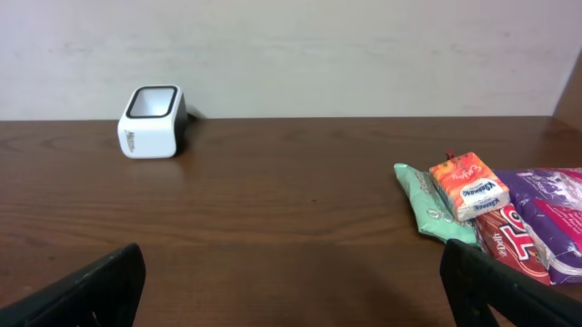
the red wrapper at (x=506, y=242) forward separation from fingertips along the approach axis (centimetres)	15.2
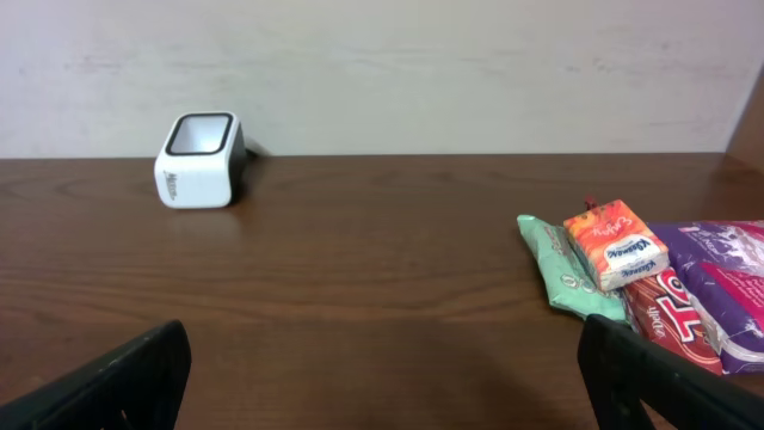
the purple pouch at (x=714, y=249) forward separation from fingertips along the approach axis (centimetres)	20.2
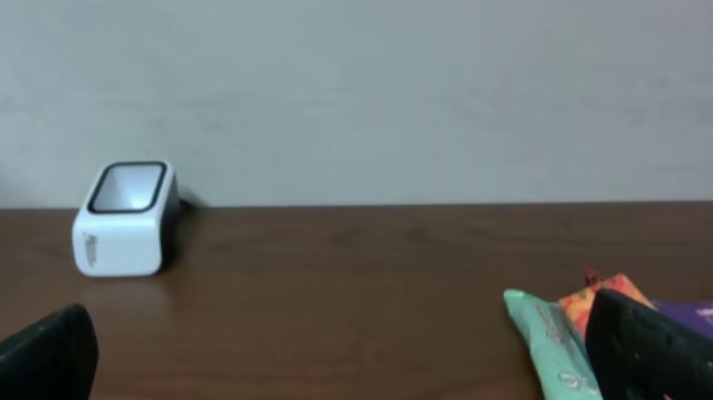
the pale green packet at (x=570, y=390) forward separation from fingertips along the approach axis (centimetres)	16.1
